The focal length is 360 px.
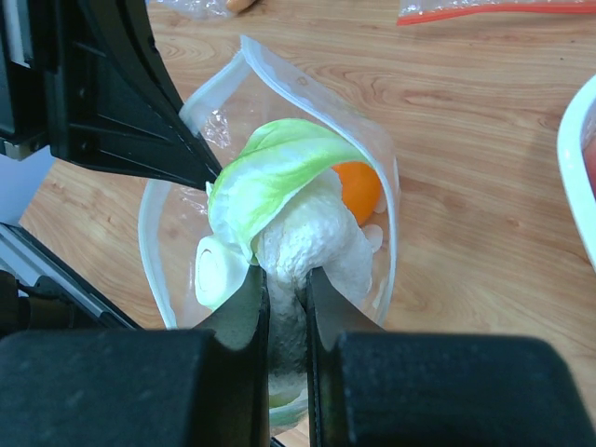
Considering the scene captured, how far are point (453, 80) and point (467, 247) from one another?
174 mm

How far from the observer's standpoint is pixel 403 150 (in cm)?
36.0

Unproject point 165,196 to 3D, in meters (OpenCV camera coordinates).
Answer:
(-0.078, -0.015, 0.218)

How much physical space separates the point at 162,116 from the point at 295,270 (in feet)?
0.374

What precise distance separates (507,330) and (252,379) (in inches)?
10.95

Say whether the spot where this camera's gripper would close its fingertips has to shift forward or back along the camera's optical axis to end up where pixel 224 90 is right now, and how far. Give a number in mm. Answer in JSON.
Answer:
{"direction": "forward", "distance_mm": 33}

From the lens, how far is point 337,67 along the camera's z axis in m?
0.430

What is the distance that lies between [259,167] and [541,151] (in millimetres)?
294

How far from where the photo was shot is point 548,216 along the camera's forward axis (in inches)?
11.36

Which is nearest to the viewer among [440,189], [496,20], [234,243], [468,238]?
[234,243]

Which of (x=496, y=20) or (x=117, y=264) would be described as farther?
(x=117, y=264)

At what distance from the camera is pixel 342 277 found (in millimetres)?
128

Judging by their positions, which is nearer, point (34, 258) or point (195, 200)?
point (195, 200)

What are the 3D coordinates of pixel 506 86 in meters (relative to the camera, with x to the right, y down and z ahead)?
(0.200, -0.128, 0.337)

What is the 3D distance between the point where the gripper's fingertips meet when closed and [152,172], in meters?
0.103

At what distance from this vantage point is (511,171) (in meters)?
0.311

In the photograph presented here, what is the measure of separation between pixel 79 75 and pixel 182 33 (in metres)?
0.498

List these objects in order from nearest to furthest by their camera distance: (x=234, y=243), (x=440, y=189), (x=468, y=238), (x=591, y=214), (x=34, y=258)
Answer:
(x=234, y=243)
(x=591, y=214)
(x=468, y=238)
(x=440, y=189)
(x=34, y=258)

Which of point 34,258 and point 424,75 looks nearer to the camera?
point 424,75

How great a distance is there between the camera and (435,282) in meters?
0.309

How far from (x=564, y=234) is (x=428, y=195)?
109mm

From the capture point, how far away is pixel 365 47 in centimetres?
42.2

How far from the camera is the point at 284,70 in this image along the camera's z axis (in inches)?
6.75

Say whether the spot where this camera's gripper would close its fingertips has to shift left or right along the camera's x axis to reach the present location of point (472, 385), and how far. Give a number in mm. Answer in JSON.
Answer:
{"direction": "right", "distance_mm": 17}

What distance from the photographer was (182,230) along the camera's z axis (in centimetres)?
45.1

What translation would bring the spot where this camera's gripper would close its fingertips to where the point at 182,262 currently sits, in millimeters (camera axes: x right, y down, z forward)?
(-134, 28, 287)

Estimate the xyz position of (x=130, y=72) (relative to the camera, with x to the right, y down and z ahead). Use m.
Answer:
(-0.075, -0.069, 0.164)
